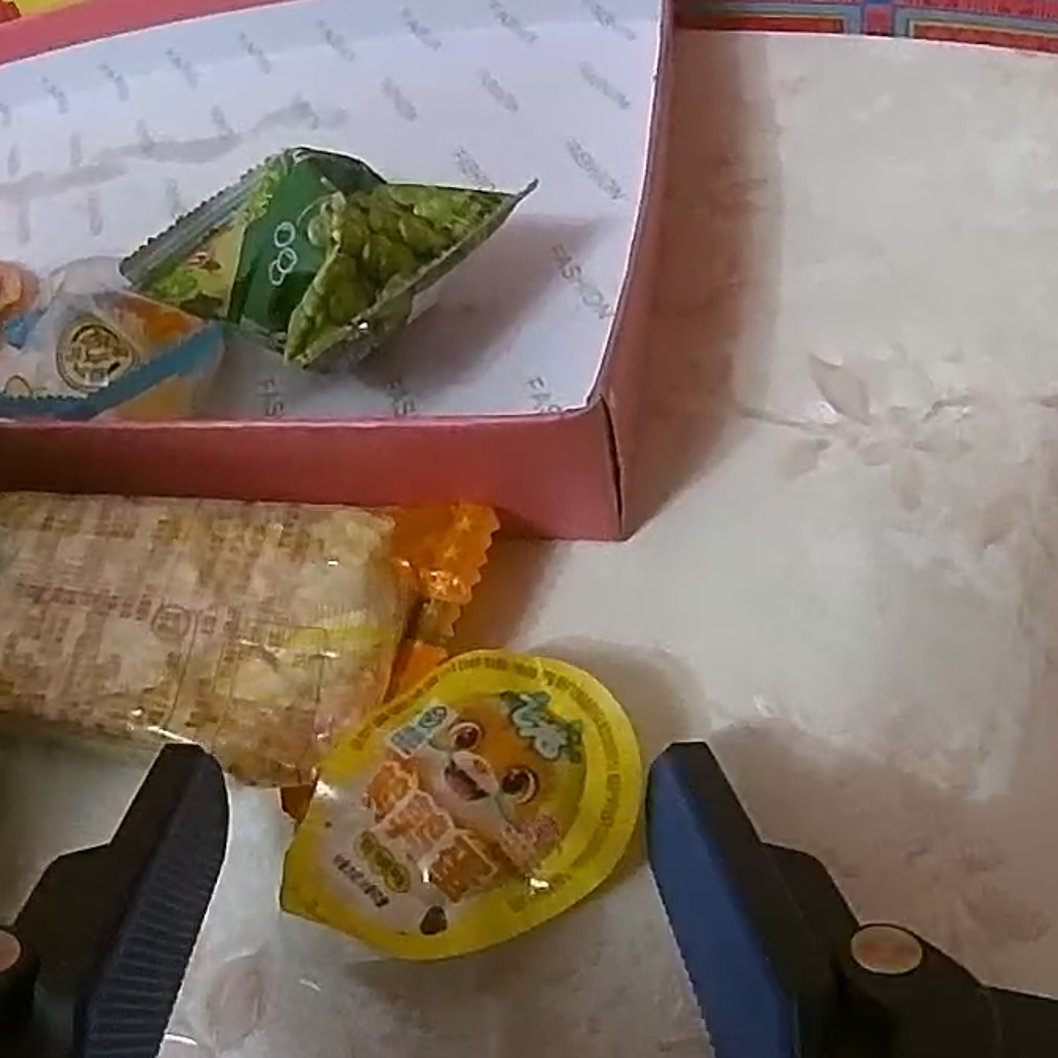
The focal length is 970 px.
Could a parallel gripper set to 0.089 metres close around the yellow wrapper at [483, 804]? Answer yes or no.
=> yes
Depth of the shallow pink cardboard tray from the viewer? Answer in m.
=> 0.237
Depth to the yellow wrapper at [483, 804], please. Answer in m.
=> 0.112
